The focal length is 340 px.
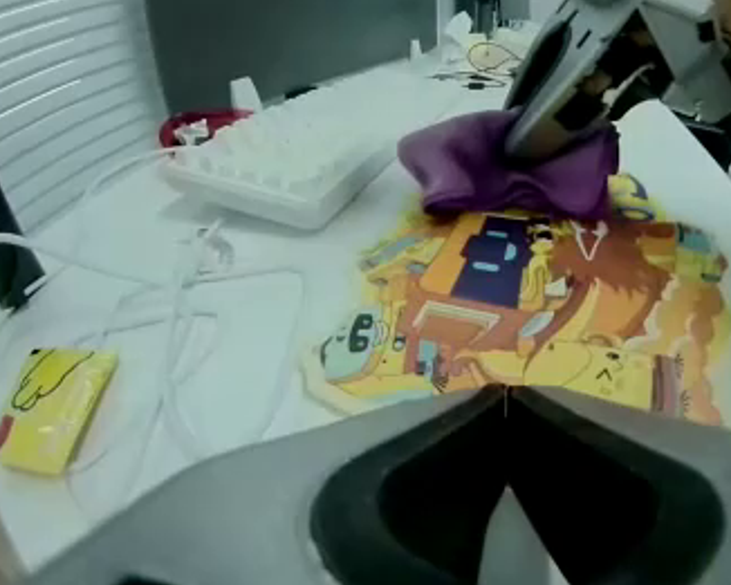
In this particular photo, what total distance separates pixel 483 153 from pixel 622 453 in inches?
7.12

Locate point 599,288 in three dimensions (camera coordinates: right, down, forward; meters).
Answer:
(0.108, 0.002, 0.134)

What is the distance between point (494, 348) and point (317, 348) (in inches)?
2.88

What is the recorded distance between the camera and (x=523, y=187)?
18.8 cm

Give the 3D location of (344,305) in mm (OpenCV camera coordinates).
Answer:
(-10, 6, 167)

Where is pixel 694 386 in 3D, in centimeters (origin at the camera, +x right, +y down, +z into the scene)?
(11.7, 4.4, 8.8)

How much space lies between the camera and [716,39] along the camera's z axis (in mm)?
64

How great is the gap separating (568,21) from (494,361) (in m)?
0.192

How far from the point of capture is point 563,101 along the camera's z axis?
0.131 metres

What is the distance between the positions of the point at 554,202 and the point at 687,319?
10.6 cm

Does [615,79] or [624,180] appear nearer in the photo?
[615,79]

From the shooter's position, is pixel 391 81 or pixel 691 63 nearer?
pixel 691 63

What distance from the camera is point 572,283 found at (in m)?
0.141

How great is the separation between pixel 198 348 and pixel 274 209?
3.56 inches

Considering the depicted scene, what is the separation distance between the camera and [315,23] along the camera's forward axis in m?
0.468

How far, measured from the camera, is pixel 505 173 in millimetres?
192

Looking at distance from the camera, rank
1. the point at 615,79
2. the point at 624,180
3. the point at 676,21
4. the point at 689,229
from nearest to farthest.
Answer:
the point at 676,21 < the point at 615,79 < the point at 689,229 < the point at 624,180

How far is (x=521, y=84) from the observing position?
179 millimetres

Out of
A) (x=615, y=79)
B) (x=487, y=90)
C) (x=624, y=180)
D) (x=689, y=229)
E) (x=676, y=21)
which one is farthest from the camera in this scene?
(x=487, y=90)

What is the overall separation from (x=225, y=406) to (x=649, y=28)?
0.232m

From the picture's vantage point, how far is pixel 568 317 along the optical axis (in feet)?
0.423

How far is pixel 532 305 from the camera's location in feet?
0.456

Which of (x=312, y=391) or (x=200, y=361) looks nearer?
(x=312, y=391)
